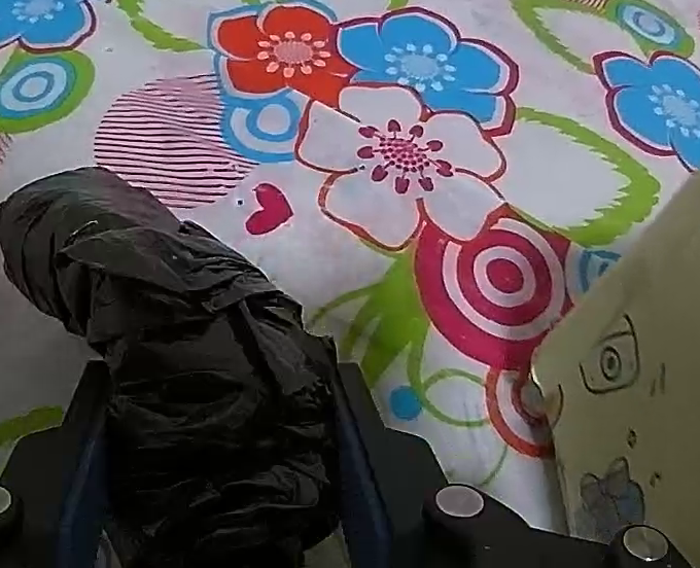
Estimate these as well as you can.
Range to the spot at (643, 373)? Answer in cm. A rough figure will do.
=> 10
Find the depth of the spot at (457, 429). Answer in cm. A rough figure will do.
=> 16
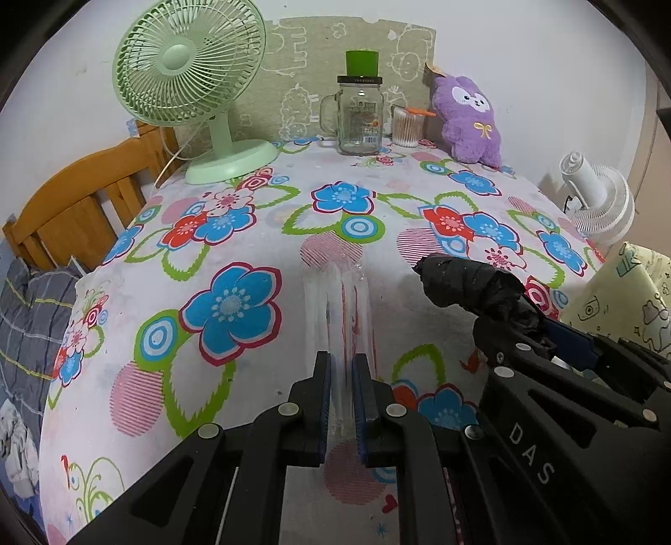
Range to the spot at (522, 315)? Answer in cm. A rough figure will do.
=> 11
Find the depth of the spot at (458, 381). Answer in cm. A rough figure will do.
=> 14
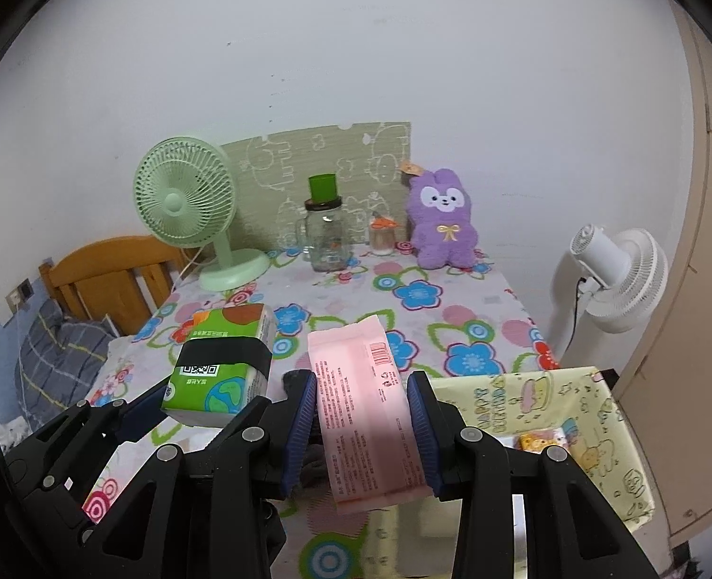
Range to the spot at (492, 256)? Answer in cm. A rough figure will do.
=> 70
Find the depth of the spot at (455, 360). Answer in cm. A rough figure will do.
=> 35
